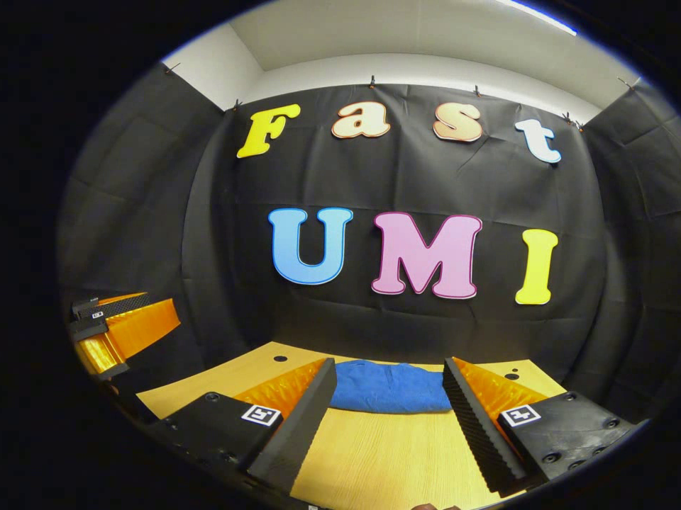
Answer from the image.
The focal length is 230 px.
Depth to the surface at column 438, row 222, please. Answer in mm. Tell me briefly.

Depth: 678 mm.

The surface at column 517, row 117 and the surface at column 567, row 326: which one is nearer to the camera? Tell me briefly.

The surface at column 567, row 326.

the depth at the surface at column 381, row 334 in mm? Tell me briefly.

It's 751 mm away.

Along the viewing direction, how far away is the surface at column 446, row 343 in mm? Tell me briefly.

The depth is 681 mm.

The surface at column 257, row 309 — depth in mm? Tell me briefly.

That's 904 mm.

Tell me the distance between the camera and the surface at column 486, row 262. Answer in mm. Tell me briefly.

It's 626 mm away.

